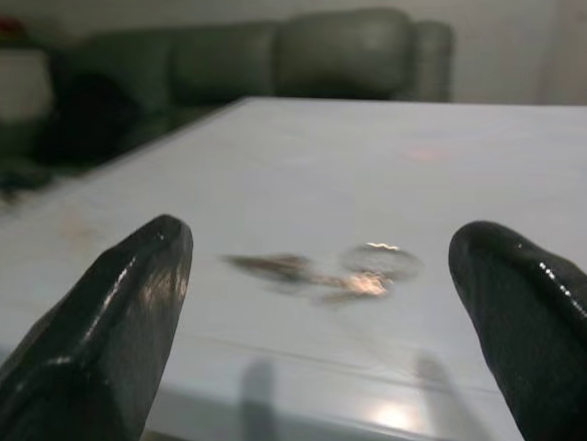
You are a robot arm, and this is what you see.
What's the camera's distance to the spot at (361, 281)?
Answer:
27.9 cm
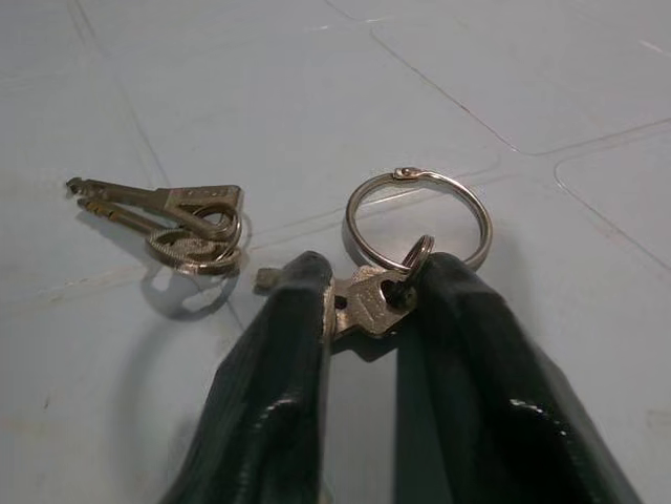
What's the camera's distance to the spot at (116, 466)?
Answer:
8.2 cm
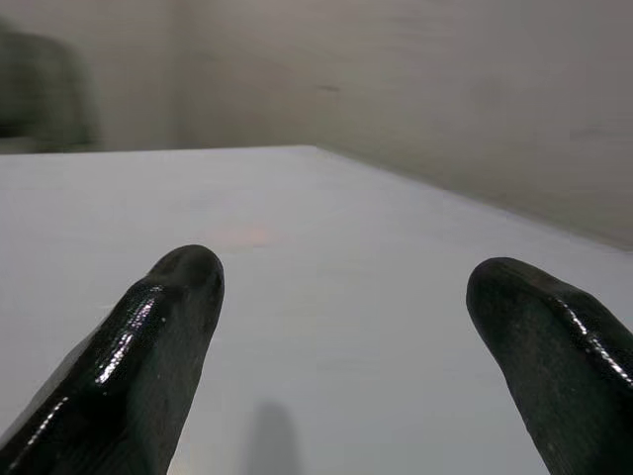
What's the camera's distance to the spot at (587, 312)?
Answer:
6.9 cm
